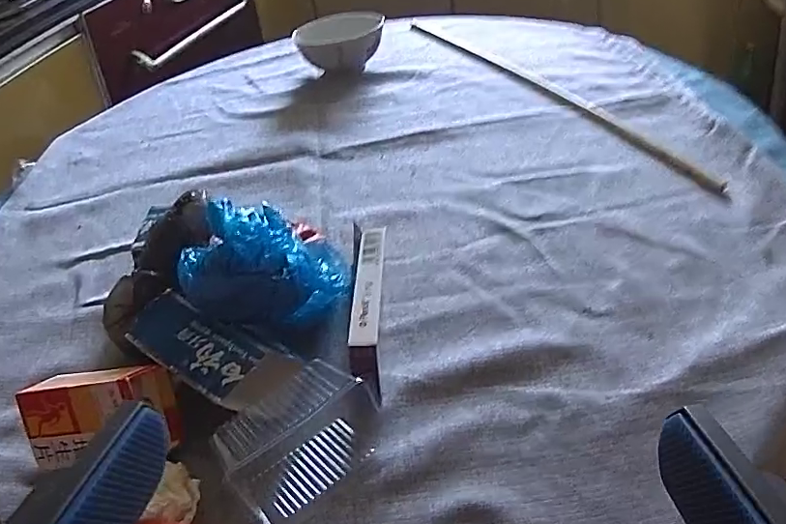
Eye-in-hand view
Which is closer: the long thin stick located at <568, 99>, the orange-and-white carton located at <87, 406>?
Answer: The orange-and-white carton.
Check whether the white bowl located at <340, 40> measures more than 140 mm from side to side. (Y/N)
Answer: N.
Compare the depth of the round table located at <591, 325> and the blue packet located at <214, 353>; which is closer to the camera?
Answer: The blue packet.
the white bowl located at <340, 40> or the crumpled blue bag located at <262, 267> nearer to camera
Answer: The crumpled blue bag.
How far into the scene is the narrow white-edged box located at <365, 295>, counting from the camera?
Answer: 329 mm.
